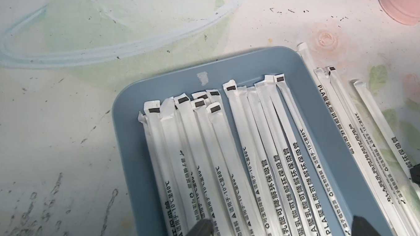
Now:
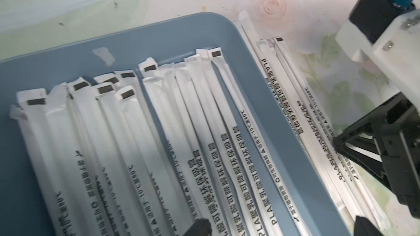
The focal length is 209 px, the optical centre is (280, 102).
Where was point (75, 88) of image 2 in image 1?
[179, 101]
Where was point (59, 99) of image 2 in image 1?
[168, 109]
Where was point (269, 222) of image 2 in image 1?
[323, 231]
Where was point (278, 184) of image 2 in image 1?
[331, 198]
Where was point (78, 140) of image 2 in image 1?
[181, 142]
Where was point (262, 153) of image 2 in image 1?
[318, 168]
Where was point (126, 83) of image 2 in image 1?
[214, 100]
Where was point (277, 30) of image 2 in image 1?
[330, 60]
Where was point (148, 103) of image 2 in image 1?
[228, 117]
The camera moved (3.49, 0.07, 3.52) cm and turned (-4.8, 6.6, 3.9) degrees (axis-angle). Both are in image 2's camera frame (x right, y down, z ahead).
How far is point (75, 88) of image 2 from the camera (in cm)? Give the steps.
Match in image 1: (179, 101)
Lens distortion: small
With the camera's turn undone = (179, 101) rotated by (4.8, -6.6, -3.9) degrees = (147, 91)
Shift in x = 147 - 75 = 72 px
Pixels from centre = 147 - 280 = -133 px
Depth = (focal length * move right - pixels from centre * move ahead) / shift = (209 * 3.49 - (-133) * 3.52) / 72 = (729.41 - (-468.16)) / 72 = 1197.57 / 72 = 16.6 cm
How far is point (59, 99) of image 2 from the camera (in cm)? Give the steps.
Match in image 1: (168, 109)
Lens distortion: small
With the camera's turn undone = (168, 109) rotated by (4.8, -6.6, -3.9) degrees = (135, 100)
Shift in x = 135 - 59 = 76 px
Pixels from centre = 135 - 280 = -145 px
Depth = (focal length * move right - pixels from centre * move ahead) / shift = (209 * 3.49 - (-145) * 3.52) / 76 = (729.41 - (-510.4)) / 76 = 1239.81 / 76 = 16.3 cm
